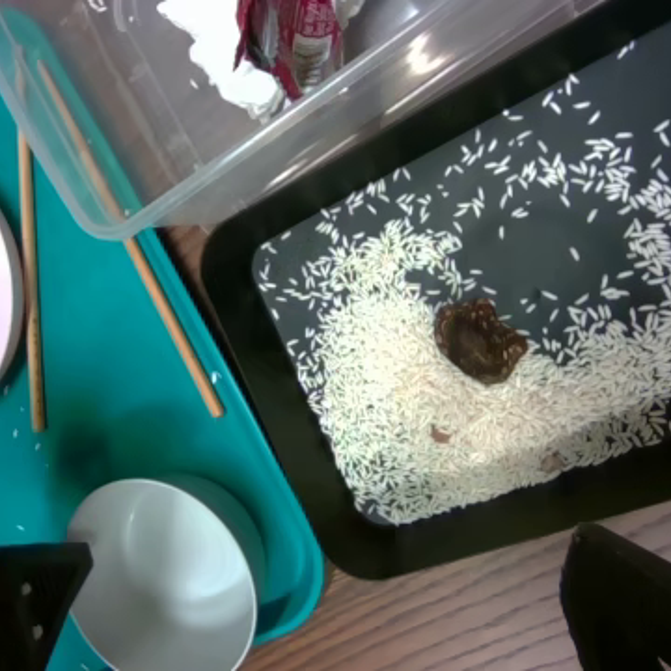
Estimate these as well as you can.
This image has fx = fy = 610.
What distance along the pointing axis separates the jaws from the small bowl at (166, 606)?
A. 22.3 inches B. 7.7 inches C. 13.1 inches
B
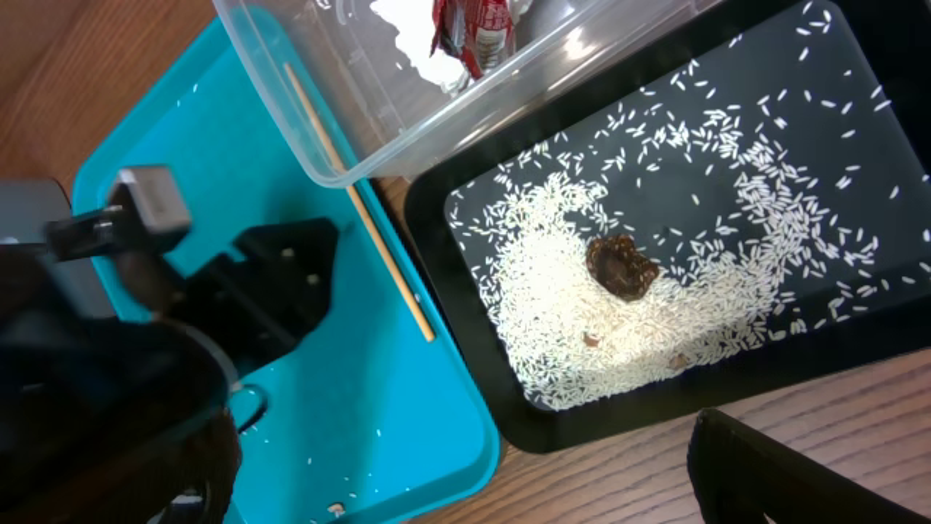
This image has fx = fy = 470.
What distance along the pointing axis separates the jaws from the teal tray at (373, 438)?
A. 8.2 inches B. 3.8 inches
A
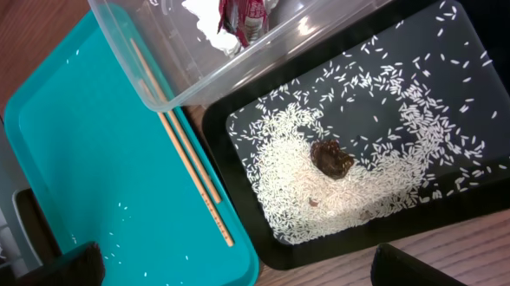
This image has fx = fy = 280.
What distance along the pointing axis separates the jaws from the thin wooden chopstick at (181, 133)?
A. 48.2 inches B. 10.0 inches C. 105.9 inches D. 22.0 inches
B
